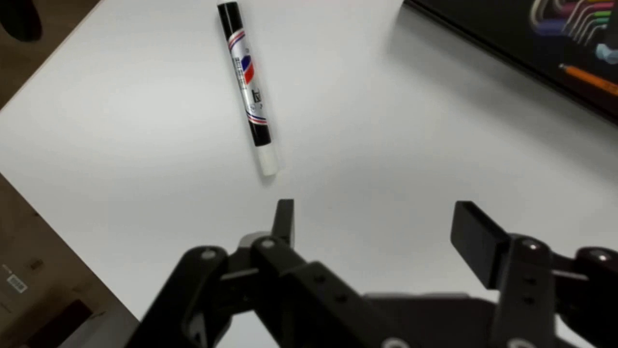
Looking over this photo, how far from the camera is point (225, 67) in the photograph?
0.995ft

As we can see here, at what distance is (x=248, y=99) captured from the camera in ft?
0.966

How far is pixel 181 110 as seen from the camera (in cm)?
32.3

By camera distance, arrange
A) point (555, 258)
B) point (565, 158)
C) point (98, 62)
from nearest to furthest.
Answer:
point (555, 258)
point (565, 158)
point (98, 62)

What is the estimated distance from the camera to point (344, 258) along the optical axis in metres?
0.347

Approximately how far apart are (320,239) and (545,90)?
22.3 cm

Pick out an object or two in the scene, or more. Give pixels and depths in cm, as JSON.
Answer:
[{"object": "desk", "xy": [358, 110], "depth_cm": 29.5}, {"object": "marker", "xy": [249, 86], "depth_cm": 29.2}]

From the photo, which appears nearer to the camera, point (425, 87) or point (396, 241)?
point (425, 87)

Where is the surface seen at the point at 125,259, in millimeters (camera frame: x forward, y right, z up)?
(397, -208, -94)

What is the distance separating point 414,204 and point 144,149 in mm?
260

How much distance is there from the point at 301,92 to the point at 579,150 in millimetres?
223

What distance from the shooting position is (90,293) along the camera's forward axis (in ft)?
4.540

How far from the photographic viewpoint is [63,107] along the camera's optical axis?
344 millimetres

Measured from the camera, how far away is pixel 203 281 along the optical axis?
0.325 feet

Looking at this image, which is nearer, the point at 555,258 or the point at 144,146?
the point at 555,258

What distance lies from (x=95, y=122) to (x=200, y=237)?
0.151 meters

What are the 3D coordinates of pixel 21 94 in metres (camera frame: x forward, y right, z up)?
(0.347, -0.284, 0.080)

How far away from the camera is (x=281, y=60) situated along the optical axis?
293 mm
